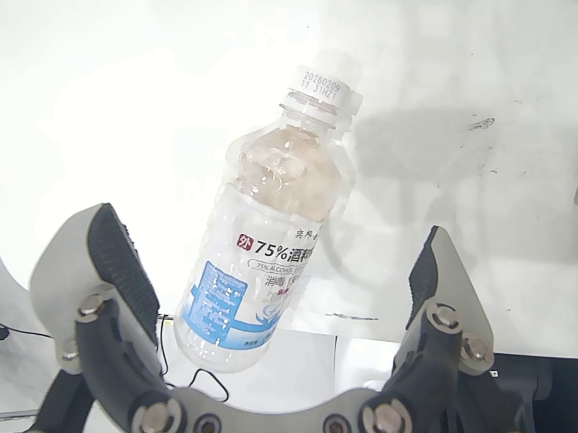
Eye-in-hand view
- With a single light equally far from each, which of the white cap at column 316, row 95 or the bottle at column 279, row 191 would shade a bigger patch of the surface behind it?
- the bottle
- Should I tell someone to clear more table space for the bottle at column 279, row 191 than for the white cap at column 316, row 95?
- yes
